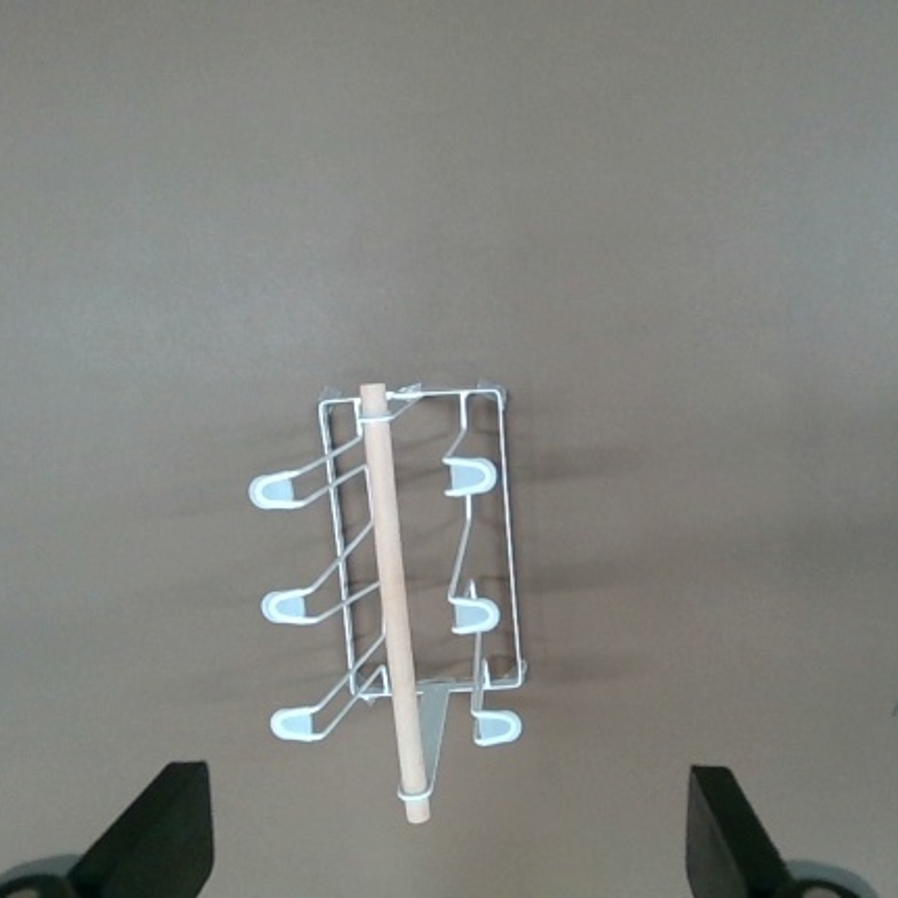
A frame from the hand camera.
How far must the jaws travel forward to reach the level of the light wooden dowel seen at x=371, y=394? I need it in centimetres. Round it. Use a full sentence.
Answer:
The fingertips would draw level with the light wooden dowel seen at x=371, y=394 after a forward move of 26 cm.
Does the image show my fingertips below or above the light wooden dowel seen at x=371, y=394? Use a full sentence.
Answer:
The fingertips appear below the light wooden dowel seen at x=371, y=394 in the image.
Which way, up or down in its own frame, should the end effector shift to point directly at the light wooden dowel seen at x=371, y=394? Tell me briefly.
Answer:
Move up.
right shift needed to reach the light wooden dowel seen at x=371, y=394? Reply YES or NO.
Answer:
NO
